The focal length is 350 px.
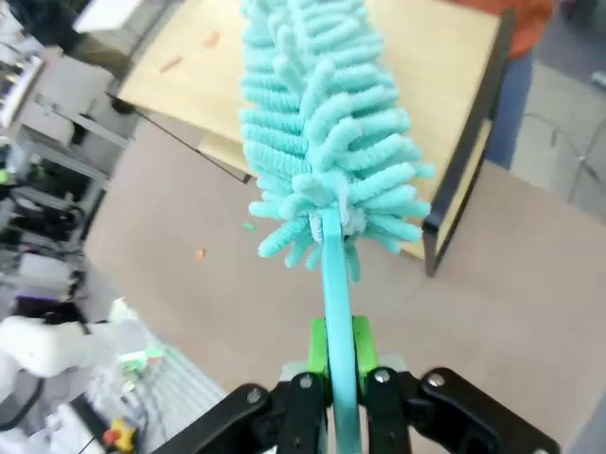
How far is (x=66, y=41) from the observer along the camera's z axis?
1398 mm

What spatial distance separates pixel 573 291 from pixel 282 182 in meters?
0.52

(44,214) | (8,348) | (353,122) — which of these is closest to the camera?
(353,122)

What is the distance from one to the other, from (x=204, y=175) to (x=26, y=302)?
1854 mm

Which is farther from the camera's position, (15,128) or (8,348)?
(15,128)

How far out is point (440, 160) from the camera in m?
0.20

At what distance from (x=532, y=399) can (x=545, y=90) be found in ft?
4.78

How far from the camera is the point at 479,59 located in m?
0.20

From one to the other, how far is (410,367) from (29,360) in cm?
72.7

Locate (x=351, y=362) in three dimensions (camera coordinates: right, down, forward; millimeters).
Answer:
(19, 44, 114)

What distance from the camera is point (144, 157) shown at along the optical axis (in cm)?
78.2

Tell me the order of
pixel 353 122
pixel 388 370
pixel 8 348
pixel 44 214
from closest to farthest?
1. pixel 388 370
2. pixel 353 122
3. pixel 8 348
4. pixel 44 214

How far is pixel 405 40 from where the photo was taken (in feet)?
0.74

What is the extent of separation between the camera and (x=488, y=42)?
201 mm

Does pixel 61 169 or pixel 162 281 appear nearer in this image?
pixel 162 281

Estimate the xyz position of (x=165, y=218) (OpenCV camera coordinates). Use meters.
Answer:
(-0.287, -0.040, 0.718)

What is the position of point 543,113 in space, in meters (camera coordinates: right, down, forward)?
(1.106, -0.554, 1.193)

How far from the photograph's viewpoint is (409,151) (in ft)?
0.46

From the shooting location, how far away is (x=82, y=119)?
178.3 cm

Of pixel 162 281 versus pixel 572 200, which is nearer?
pixel 162 281

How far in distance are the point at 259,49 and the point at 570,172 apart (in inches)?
60.41

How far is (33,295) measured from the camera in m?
1.76

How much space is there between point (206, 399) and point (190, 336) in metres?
0.23
